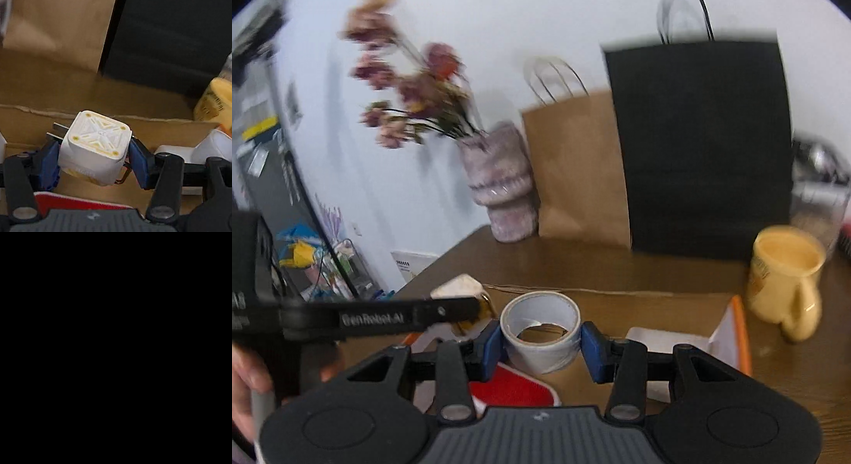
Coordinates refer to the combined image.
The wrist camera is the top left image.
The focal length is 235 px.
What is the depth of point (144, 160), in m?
0.114
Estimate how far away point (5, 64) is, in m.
0.409
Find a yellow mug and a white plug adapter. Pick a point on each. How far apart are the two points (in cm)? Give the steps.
Yellow mug: pixel (226, 108), depth: about 36.8 cm
White plug adapter: pixel (96, 147), depth: about 13.5 cm
Offset in the image plane: about 23.1 cm
Depth offset = 36.8 - 13.5 = 23.3 cm
Distance = sqrt(offset in the image plane^2 + depth offset^2) = sqrt(23.1^2 + 23.3^2) = 32.8 cm
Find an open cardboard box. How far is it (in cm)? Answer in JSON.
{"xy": [33, 126], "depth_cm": 25.6}
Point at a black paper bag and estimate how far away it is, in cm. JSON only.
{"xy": [184, 10], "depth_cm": 39.0}
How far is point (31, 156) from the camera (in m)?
0.109
